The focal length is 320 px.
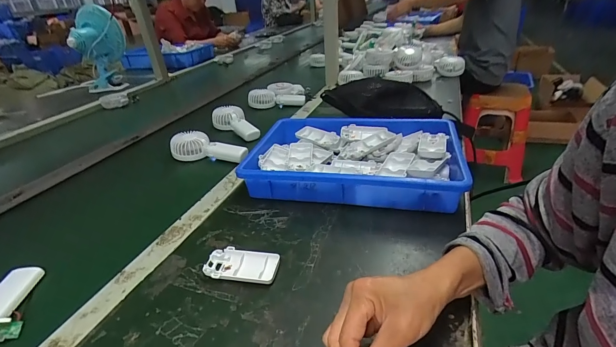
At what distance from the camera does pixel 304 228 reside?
0.484 metres

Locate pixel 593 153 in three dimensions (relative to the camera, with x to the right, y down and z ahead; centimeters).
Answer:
(21.8, -1.5, 24.2)

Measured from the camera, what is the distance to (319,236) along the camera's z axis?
46.7 cm

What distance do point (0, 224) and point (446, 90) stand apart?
1.220 meters

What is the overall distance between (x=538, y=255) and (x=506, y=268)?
49 millimetres

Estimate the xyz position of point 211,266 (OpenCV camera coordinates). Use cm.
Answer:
(-13.0, 12.5, 42.6)

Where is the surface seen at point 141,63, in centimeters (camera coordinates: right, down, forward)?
(-105.6, -69.6, 200.5)

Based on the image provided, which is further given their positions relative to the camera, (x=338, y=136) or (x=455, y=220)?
(x=338, y=136)

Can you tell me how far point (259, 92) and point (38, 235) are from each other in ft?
2.322

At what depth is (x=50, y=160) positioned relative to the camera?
125.9 cm

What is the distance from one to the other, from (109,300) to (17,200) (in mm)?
450

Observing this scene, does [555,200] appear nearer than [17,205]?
Yes

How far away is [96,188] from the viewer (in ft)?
2.579

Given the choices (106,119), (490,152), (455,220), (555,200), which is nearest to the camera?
(555,200)

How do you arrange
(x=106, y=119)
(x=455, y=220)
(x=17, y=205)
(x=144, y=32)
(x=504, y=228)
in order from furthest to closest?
(x=144, y=32)
(x=106, y=119)
(x=17, y=205)
(x=455, y=220)
(x=504, y=228)

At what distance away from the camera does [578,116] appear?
2.228m

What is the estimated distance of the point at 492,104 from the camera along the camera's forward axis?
1804 mm

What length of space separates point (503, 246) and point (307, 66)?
1.372m

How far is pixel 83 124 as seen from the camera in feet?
4.124

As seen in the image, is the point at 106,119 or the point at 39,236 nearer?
the point at 39,236

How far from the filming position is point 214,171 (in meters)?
0.759

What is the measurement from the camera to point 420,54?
3.678 feet

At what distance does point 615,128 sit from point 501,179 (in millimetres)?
1891
